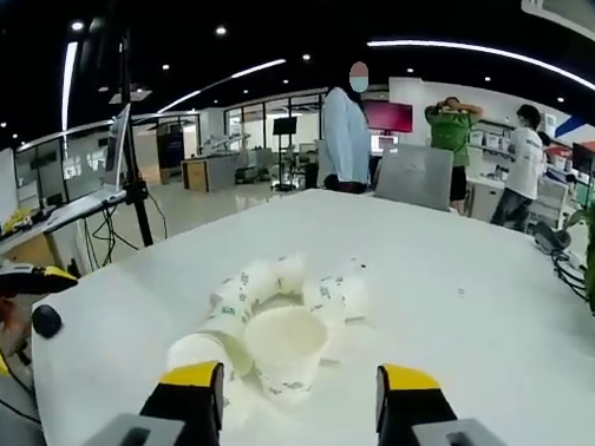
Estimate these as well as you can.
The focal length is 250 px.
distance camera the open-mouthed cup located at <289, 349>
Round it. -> Approximately 19 cm.
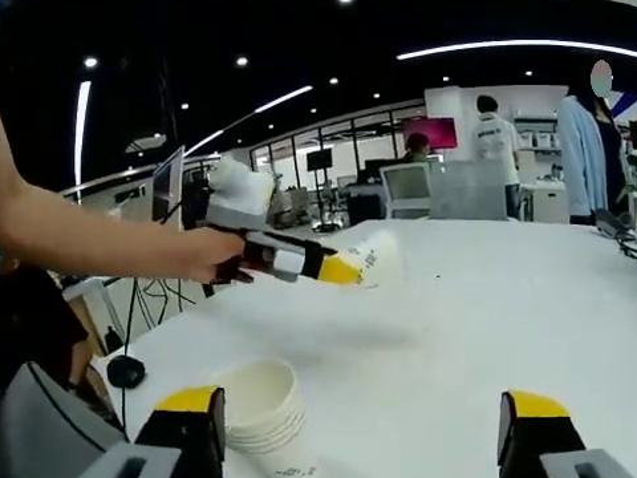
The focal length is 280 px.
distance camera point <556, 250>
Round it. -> Approximately 55 cm.
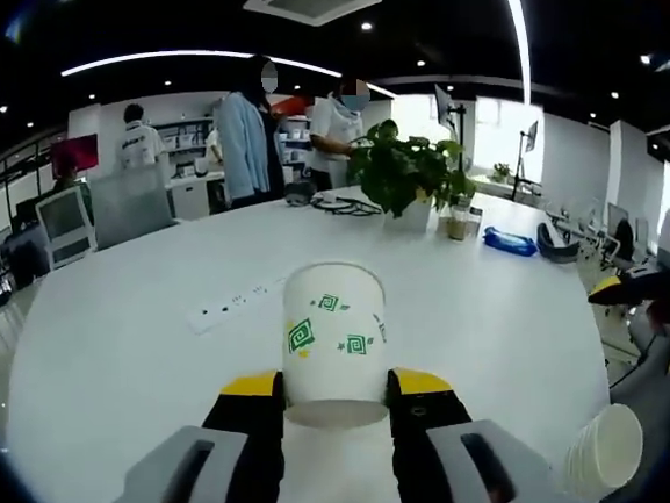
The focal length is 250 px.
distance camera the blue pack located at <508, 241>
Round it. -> Approximately 59 cm.
